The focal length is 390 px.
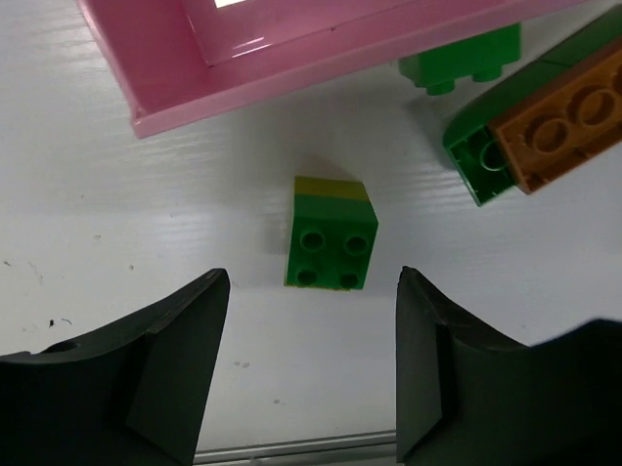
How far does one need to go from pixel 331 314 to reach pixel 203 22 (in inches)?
5.87

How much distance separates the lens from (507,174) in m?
0.152

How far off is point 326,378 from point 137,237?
13.8 centimetres

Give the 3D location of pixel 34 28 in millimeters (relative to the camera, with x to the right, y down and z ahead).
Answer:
(-100, -74, 139)

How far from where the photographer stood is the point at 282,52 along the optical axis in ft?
0.431

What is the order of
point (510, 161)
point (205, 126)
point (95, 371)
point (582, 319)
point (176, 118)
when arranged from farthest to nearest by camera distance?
point (582, 319)
point (205, 126)
point (510, 161)
point (176, 118)
point (95, 371)

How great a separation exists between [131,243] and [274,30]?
11.6 centimetres

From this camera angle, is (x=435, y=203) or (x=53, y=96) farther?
(x=435, y=203)

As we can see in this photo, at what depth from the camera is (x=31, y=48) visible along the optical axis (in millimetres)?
142

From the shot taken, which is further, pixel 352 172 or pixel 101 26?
pixel 352 172

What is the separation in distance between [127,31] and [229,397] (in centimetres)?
21.6

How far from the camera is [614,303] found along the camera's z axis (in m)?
0.216

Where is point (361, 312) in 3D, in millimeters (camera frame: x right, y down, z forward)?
(28, 44, 211)

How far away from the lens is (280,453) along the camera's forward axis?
27.4 centimetres

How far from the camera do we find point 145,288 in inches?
7.76

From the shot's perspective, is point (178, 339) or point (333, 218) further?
point (333, 218)

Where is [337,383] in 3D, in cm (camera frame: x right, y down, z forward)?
(1.7, 9.5, 24.0)

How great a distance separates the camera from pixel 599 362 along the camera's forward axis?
3.6cm

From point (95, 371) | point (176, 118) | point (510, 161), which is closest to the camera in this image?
point (95, 371)

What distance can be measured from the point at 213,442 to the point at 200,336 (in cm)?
18.9

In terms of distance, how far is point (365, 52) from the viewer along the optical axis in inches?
3.06

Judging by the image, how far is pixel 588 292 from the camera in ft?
0.691

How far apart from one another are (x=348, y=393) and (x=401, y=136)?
0.543ft
